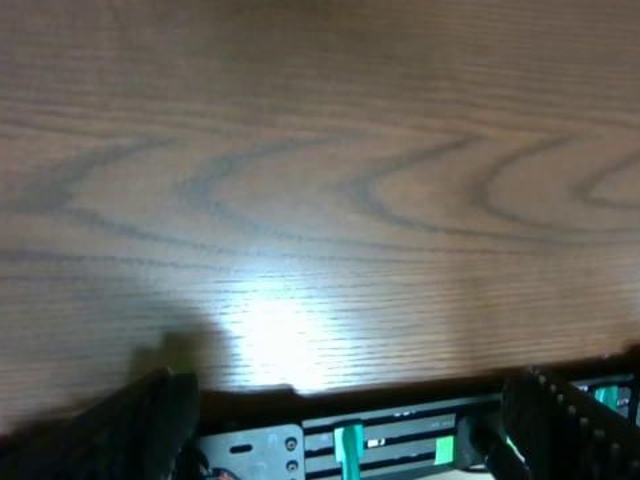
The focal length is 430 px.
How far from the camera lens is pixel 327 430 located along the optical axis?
1.093 feet

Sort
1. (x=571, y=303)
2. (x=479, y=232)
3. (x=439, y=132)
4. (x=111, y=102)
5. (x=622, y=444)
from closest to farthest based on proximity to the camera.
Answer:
(x=622, y=444)
(x=111, y=102)
(x=439, y=132)
(x=479, y=232)
(x=571, y=303)

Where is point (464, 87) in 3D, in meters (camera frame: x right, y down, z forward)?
(0.107, -0.112, 0.311)

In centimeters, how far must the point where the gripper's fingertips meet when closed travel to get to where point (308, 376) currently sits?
25.7

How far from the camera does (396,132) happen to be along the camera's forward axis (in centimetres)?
31.1

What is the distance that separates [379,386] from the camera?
352 millimetres

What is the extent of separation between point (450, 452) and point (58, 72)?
0.396 metres

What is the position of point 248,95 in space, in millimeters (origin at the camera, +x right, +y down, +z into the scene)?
(-47, -96, 291)

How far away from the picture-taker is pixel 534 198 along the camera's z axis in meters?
0.338

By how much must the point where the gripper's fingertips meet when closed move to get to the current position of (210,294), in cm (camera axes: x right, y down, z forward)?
(-8.4, 0.5, 22.0)

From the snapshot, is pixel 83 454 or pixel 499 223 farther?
pixel 499 223

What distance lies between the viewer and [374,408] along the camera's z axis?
0.341 meters

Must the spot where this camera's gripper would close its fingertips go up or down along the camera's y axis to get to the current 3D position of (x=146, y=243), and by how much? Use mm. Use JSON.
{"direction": "up", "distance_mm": 32}

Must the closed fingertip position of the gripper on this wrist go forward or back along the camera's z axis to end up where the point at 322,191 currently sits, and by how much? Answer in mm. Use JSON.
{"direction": "forward", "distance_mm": 217}

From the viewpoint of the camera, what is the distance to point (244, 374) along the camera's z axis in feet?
1.090

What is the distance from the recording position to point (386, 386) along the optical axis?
0.353m

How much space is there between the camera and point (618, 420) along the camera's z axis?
0.203ft

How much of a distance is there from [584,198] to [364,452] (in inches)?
10.89

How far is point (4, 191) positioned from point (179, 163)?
105 millimetres

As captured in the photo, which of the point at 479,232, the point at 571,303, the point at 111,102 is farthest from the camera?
the point at 571,303

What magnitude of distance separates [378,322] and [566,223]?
179 millimetres

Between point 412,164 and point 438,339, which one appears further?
point 438,339

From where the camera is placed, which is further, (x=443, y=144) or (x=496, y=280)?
(x=496, y=280)

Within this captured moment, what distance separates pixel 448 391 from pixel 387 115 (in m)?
0.235

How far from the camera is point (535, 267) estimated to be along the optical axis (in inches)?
13.86

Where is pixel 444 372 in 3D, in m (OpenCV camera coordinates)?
(0.106, 0.112, 0.360)

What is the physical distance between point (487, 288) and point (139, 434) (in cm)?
31.5
